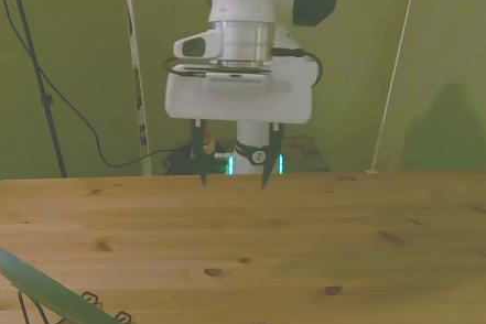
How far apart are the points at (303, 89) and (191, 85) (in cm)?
15.0
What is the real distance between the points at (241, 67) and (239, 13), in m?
0.067
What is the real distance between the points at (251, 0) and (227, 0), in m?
0.030
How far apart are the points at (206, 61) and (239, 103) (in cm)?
7.0
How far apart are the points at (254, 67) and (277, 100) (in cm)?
5.3
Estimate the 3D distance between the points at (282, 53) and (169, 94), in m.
0.159
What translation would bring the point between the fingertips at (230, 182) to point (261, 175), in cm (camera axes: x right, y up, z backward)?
4.2, 0.8, 2.3
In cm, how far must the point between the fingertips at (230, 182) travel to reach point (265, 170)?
5.5
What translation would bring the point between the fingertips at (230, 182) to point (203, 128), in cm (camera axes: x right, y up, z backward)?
-4.2, 7.5, 3.1
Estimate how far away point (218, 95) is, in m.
0.580
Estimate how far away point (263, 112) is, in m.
0.577
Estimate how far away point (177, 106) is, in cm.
59.4
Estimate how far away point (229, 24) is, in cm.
52.6
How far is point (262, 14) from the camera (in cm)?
52.4
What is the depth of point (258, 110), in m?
0.577
